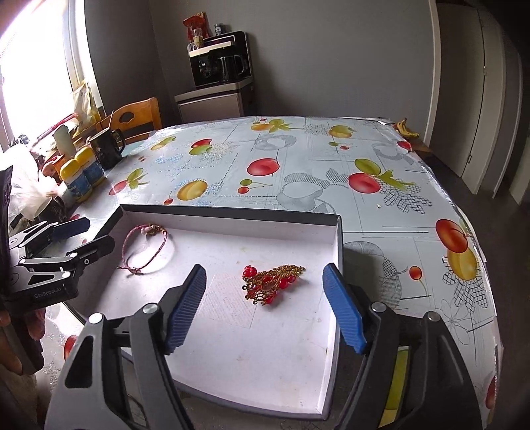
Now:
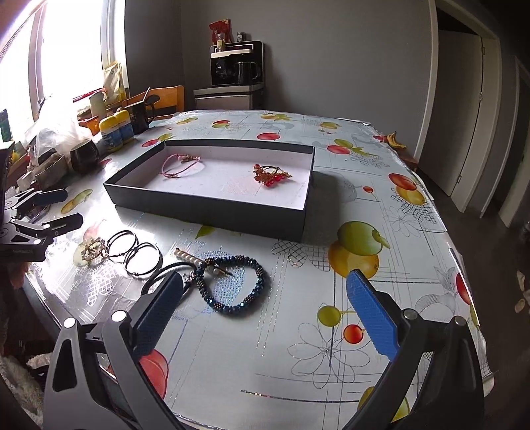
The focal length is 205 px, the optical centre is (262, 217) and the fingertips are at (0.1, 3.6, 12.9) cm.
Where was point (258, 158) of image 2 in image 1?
[251, 230]
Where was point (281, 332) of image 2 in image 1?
out of view
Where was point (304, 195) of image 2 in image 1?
[327, 318]
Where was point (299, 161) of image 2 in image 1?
[315, 234]
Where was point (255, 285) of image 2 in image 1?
out of view
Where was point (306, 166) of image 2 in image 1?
[327, 242]
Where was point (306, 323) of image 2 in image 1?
out of view
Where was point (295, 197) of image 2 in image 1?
[314, 324]
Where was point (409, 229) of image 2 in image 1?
[459, 335]
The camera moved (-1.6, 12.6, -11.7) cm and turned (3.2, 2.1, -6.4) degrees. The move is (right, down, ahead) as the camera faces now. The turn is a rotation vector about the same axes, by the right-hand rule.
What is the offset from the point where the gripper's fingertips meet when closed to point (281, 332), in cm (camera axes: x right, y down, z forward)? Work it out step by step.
Match in image 1: out of view, so can't triangulate
Estimated depth ≈ 13.5 cm
Right of the camera ≈ 1.4 cm
Down from the camera ≈ 8.6 cm
From the fingertips = (right, down, depth) - fingertips = (1.4, 8.6, 13.5) - (0.1, 3.6, 12.9) = (1.3, 5.0, 0.6) cm
Would closing now pinch that exact spot? no
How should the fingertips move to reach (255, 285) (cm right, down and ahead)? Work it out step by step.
Match in image 1: out of view, so can't triangulate
Estimated depth ≈ 16.8 cm
Right of the camera ≈ -0.6 cm
Down from the camera ≈ 5.9 cm
From the fingertips = (right, down, depth) - fingertips = (-0.6, 5.9, 16.8) - (0.1, 3.6, 12.9) = (-0.7, 2.3, 3.9) cm
Would closing now pinch that exact spot? no
